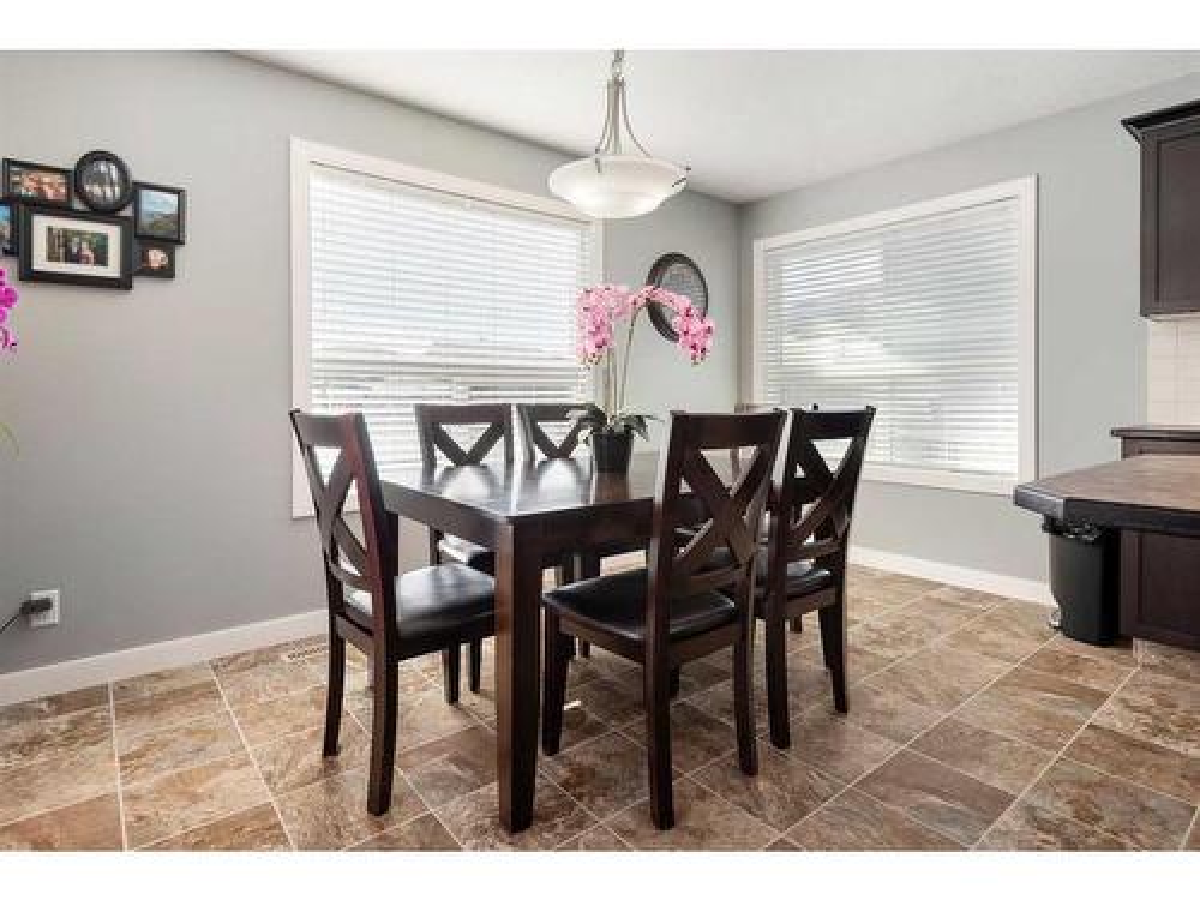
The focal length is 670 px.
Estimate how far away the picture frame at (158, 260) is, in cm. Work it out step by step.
Endpoints: (134, 260), (176, 260)
Physical size ≈ 16.0 cm
Size in the image = 176 − 134 = 42 px
Depth = focal length × physical size / size in the image = 670 × 16.0 / 42 = 255.2 cm
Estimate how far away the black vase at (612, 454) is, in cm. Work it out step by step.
Endpoints: (612, 430), (612, 474)
Physical size ≈ 15.5 cm
Size in the image = 474 − 430 = 44 px
Depth = focal length × physical size / size in the image = 670 × 15.5 / 44 = 236.0 cm
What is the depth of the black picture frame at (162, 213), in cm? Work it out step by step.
Endpoints: (160, 184), (160, 241)
Physical size ≈ 22.2 cm
Size in the image = 241 − 184 = 57 px
Depth = focal length × physical size / size in the image = 670 × 22.2 / 57 = 260.9 cm
